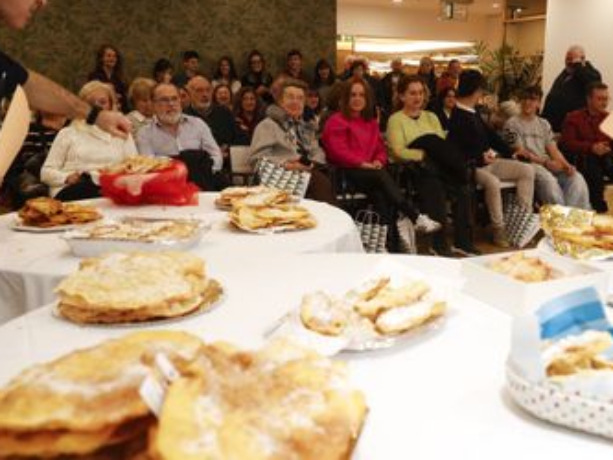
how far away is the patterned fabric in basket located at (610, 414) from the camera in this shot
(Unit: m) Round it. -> Around 1.14 m.
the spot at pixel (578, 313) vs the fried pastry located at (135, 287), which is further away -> Looks like the fried pastry located at (135, 287).
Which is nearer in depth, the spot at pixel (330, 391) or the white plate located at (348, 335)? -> The spot at pixel (330, 391) is in front.
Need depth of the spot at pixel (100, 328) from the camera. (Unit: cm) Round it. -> 150 cm or so.
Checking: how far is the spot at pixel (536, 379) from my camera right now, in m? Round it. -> Roughly 1.20 m from the viewpoint.
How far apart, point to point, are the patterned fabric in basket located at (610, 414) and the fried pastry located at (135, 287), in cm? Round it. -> About 81 cm apart.
